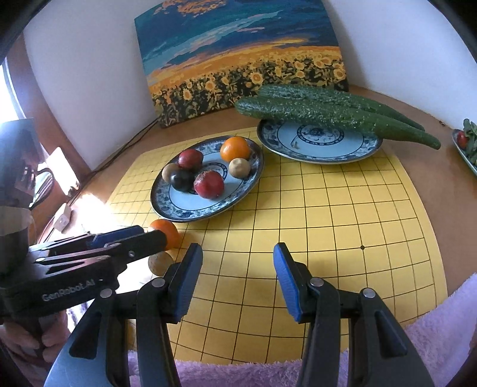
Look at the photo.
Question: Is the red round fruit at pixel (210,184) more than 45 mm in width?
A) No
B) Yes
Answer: A) No

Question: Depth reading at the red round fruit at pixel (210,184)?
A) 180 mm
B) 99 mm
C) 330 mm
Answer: A) 180 mm

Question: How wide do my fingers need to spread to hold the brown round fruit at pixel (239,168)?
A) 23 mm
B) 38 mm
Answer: A) 23 mm

